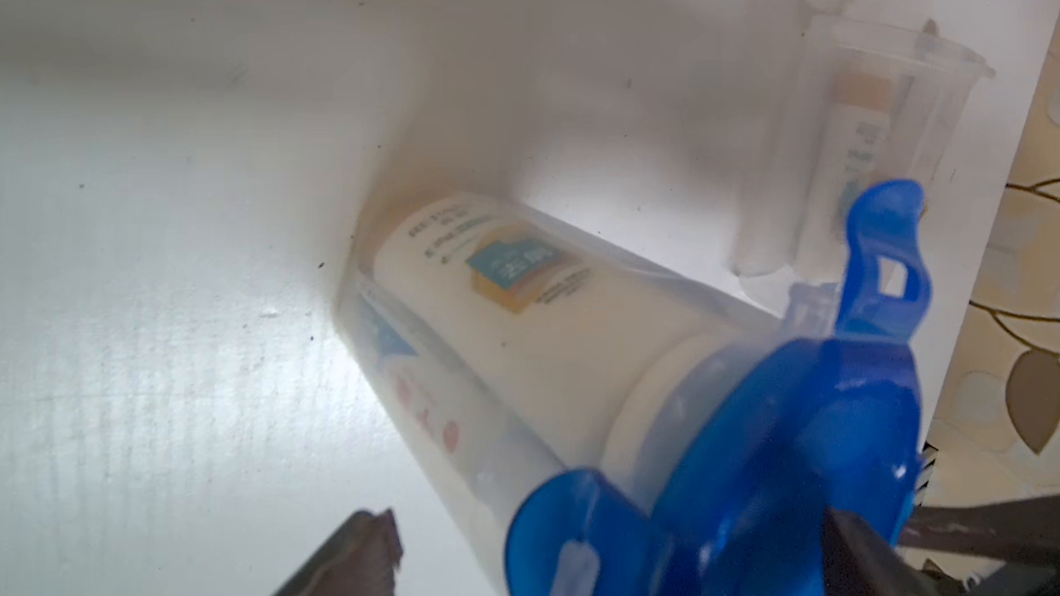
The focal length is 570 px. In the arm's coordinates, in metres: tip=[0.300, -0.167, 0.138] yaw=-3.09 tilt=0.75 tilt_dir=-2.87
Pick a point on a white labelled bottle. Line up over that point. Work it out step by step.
White labelled bottle: pixel (494, 272)
Going straight down, the gripper lands at: (603, 537)
Offset right in the image ~ 0.018 m (measured parallel to the ground, though from here the point appears left of the landing spot)
Offset up in the image ~ 0.020 m
Image right, in the arm's axes = (cos(yaw), sin(yaw)) = (cos(-3.09), sin(-3.09)) = (-0.999, -0.052)
Image up, in the arm's axes = (-sin(yaw), cos(yaw)) = (0.052, -0.999)
Move = offset right * image right + offset up * image up = 0.018 * (-0.999, -0.052) + 0.020 * (0.052, -0.999) = (-0.017, -0.021) m
Target = tip + move = (0.300, -0.167) + (-0.017, -0.021) = (0.283, -0.188) m
Length of the move = sqrt((-0.017)**2 + (-0.021)**2) = 0.027 m
Already lined up (within 0.02 m)? 0.027 >= 0.02, so no
